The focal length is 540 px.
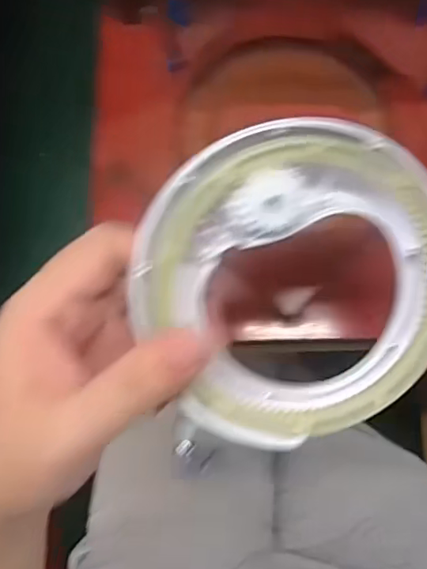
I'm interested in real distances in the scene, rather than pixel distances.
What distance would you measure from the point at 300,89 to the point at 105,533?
16.23 inches

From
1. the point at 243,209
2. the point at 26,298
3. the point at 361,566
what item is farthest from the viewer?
the point at 361,566

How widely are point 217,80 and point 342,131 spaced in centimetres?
16.6

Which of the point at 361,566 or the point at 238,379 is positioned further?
the point at 361,566

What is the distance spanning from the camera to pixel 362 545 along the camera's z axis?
48.4 centimetres

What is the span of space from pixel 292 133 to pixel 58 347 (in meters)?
0.126

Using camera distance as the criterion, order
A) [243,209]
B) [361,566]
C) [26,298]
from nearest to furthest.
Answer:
[243,209] → [26,298] → [361,566]

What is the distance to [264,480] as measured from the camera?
513 mm

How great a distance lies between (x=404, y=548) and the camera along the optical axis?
0.476 metres

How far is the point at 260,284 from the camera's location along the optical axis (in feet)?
1.127

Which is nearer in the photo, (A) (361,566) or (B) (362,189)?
(B) (362,189)

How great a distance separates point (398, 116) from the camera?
322 mm

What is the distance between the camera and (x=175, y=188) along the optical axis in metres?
0.211

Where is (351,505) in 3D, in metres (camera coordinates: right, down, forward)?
(0.131, 0.208, 0.499)

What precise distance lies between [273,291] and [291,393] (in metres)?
0.116

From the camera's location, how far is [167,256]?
0.715 feet

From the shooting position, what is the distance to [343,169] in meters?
0.210

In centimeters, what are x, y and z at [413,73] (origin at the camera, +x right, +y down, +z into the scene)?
(12.7, -13.3, 32.8)

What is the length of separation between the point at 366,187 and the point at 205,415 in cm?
11.5

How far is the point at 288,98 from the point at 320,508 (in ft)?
1.216

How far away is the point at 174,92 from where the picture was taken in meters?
0.355

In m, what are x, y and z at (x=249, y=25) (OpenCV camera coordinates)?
(0.025, -0.172, 0.360)
